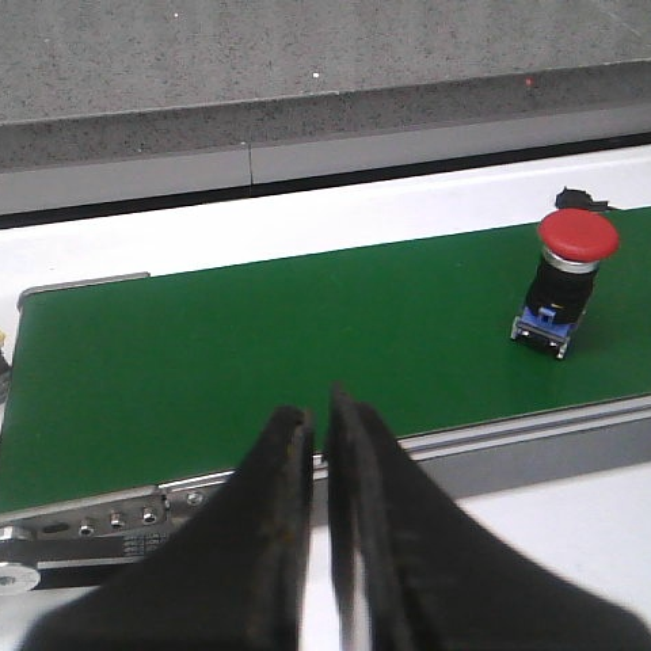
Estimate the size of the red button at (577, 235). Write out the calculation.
Physical size: about 3.5 cm
Endpoints: (540, 235), (617, 235)
Apparent size = 617 - 540 = 77 px
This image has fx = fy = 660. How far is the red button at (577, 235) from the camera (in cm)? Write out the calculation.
Depth = focal length * physical size / apparent size = 660 * 3.5 / 77 = 30.0 cm
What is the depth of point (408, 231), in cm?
56.2
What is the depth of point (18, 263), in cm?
53.3
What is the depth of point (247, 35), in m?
0.62
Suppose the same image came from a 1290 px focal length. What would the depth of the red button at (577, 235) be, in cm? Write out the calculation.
Depth = focal length * physical size / apparent size = 1290 * 3.5 / 77 = 58.6 cm
